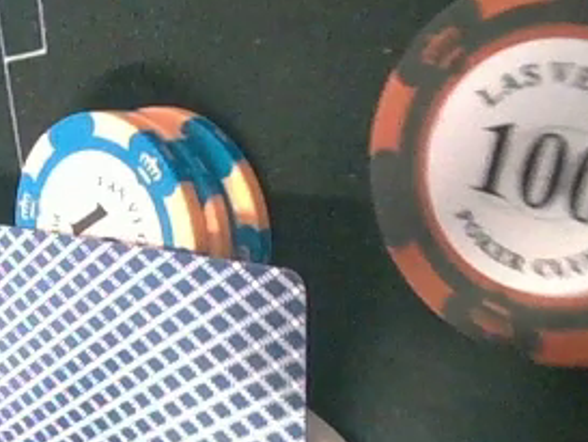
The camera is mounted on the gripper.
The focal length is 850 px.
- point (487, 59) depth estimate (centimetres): 8.8
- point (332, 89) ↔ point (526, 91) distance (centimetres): 3.3
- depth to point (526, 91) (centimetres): 8.6
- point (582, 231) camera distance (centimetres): 8.5
